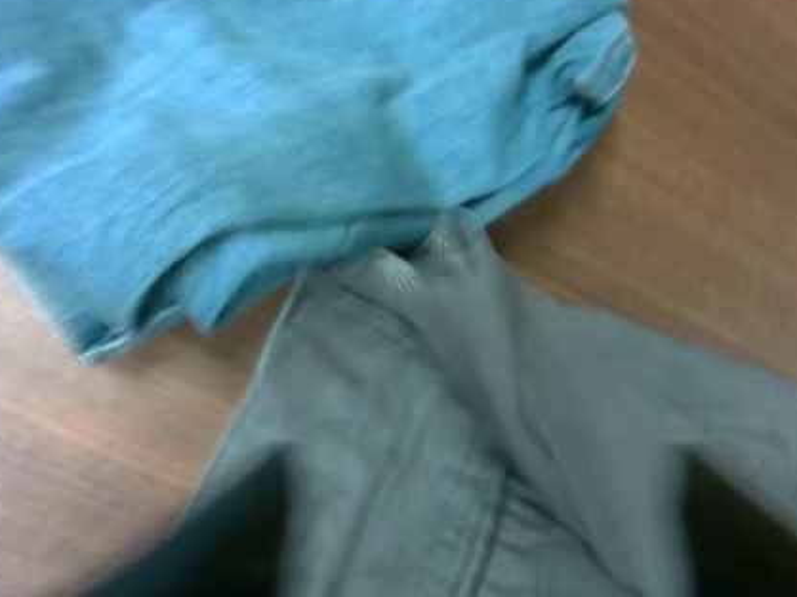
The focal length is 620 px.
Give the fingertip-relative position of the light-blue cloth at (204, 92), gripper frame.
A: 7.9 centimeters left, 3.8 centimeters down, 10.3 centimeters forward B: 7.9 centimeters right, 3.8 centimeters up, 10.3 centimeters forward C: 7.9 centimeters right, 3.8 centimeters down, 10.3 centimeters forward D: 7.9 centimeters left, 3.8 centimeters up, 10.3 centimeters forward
D: 7.9 centimeters left, 3.8 centimeters up, 10.3 centimeters forward
